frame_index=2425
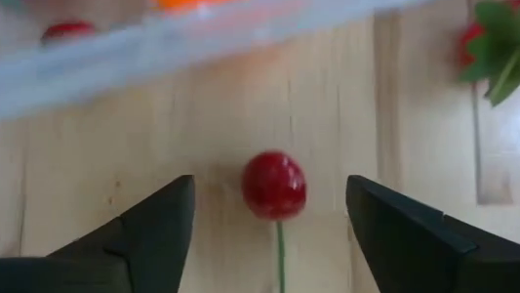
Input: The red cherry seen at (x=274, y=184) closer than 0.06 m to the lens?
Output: Nope.
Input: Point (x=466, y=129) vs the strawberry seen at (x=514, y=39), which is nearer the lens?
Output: strawberry seen at (x=514, y=39)
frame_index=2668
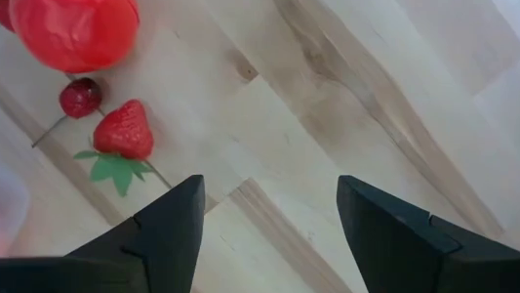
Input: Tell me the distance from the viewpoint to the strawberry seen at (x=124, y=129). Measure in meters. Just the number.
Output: 0.164
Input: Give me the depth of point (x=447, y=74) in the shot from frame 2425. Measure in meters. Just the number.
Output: 0.134
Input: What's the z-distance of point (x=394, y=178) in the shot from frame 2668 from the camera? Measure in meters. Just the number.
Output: 0.201
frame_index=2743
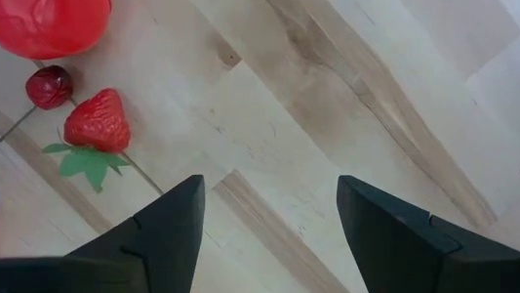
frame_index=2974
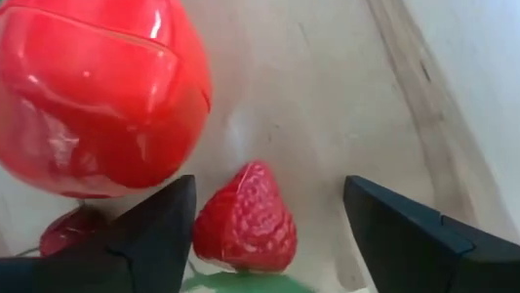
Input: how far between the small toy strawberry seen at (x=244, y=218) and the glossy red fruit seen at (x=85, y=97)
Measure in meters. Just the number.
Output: 0.055
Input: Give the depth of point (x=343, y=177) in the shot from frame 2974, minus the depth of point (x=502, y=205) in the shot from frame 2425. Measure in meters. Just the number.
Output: -0.023
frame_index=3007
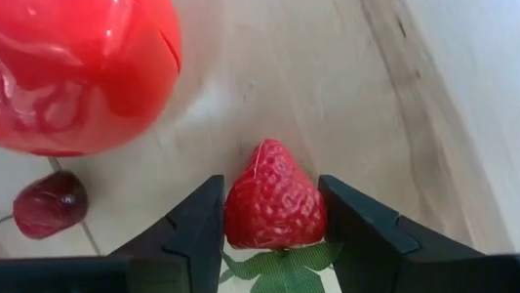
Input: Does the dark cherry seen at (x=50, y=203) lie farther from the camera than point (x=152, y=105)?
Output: Yep.
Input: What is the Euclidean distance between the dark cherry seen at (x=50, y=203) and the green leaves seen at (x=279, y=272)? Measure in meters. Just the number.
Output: 0.075
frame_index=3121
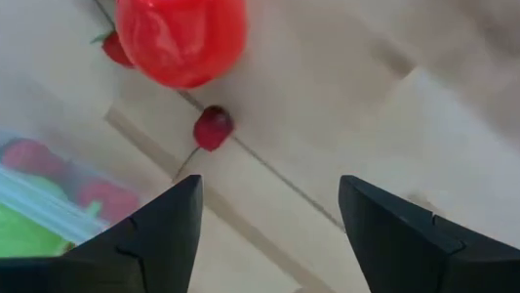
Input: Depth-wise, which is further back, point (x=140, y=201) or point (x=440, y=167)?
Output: point (x=140, y=201)
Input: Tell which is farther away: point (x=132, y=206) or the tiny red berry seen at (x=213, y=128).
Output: point (x=132, y=206)
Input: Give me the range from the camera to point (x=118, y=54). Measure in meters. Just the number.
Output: 0.156
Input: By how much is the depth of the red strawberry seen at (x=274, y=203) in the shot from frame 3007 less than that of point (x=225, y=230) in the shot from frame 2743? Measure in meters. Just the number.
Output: 0.100
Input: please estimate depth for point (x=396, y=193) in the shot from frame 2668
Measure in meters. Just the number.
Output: 0.203
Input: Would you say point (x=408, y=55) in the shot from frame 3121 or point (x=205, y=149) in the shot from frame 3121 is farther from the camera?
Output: point (x=205, y=149) in the shot from frame 3121
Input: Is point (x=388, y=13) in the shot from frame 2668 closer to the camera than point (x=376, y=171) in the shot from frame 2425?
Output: Nope.
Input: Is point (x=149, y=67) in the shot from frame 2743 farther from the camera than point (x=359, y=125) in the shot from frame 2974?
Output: Yep.
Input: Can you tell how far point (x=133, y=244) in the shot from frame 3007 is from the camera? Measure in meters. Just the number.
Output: 0.062
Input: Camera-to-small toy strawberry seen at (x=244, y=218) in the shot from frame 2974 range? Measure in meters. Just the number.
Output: 0.093
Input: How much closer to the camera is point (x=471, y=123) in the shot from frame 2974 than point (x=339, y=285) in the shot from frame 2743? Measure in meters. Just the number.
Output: 0.091
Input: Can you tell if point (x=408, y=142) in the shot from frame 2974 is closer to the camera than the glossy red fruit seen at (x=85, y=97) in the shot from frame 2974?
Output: Nope.
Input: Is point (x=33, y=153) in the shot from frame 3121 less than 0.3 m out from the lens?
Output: Yep.
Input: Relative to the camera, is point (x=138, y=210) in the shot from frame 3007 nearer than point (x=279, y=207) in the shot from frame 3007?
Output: Nope.
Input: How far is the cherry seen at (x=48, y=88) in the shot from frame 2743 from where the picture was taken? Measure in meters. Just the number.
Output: 0.155
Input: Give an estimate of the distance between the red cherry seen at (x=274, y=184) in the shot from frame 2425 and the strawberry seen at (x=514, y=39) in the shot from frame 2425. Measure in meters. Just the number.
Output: 0.093
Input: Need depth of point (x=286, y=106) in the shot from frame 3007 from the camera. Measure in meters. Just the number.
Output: 0.111
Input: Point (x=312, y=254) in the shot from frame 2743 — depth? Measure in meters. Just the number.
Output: 0.198
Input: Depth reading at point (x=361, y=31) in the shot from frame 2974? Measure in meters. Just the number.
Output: 0.108
